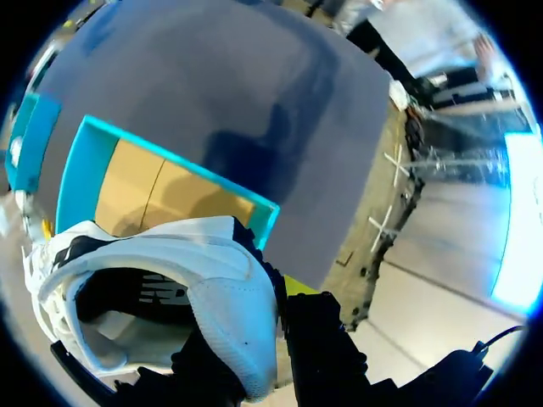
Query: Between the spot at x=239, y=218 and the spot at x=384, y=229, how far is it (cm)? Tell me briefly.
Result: Just about 152.8 centimeters.
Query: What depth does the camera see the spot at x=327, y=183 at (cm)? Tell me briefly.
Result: Roughly 39.7 centimeters from the viewpoint.
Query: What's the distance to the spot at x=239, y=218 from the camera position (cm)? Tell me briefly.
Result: Depth: 35.6 centimeters.
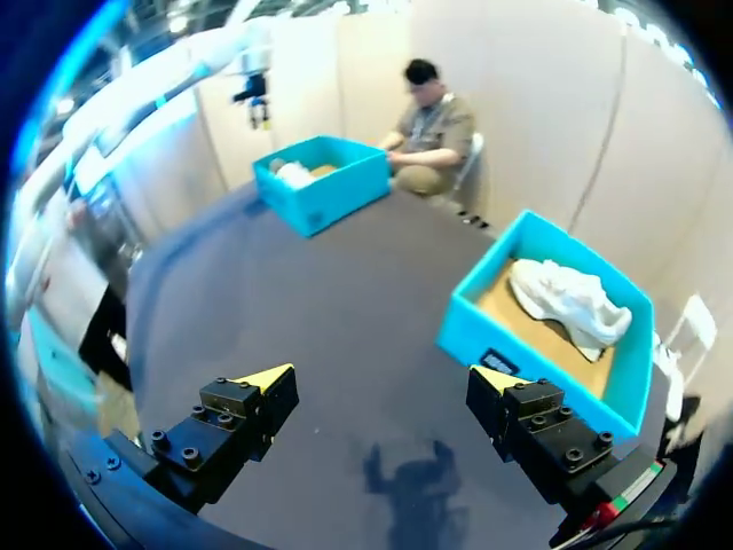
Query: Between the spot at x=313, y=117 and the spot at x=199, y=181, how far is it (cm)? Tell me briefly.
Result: Just about 126.2 centimeters.
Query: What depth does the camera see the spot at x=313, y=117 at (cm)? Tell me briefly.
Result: Roughly 194.7 centimeters from the viewpoint.
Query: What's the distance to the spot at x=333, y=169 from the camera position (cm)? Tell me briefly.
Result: Depth: 85.0 centimeters.
